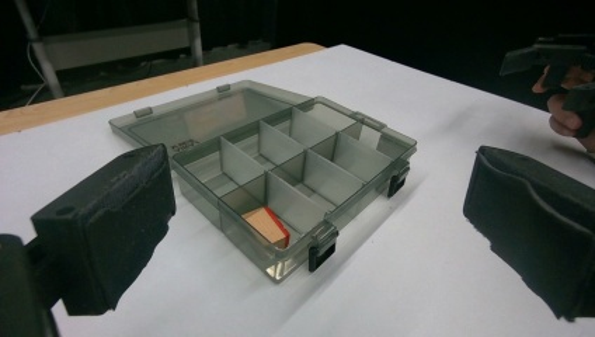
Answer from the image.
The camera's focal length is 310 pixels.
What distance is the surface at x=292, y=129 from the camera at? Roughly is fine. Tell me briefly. Seen from the camera, the surface at x=292, y=129 lies at a depth of 35 centimetres.
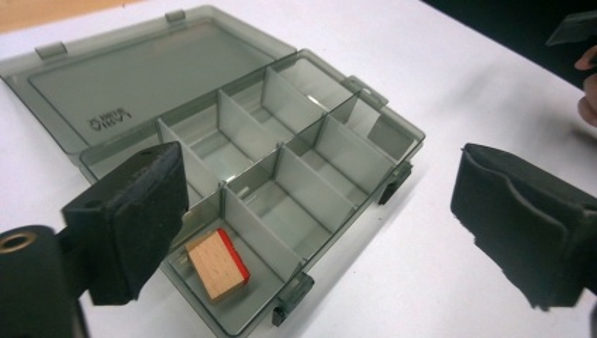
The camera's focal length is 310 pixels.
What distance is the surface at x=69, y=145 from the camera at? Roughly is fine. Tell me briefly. Seen from the camera, the surface at x=69, y=145 lies at a depth of 19 centimetres.
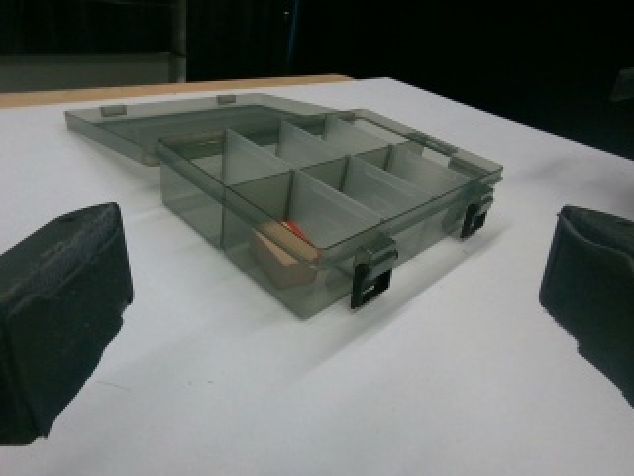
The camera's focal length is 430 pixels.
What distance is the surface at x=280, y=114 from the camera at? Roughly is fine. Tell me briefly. Seen from the camera, the surface at x=280, y=114 lies at a depth of 42 centimetres.
